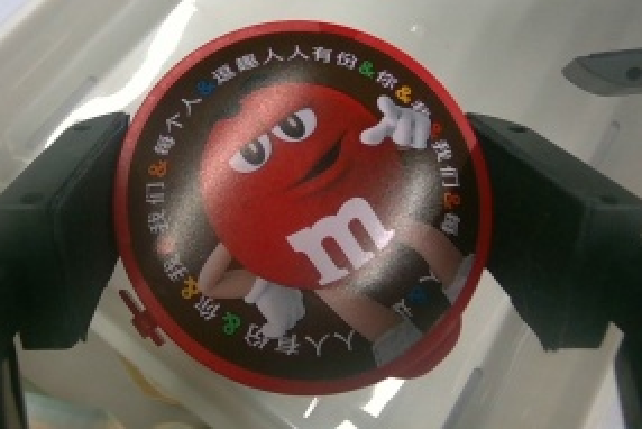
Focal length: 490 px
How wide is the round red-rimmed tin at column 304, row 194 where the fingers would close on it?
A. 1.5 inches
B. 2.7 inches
B.
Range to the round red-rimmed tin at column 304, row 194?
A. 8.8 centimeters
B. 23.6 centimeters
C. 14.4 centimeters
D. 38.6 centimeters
A.
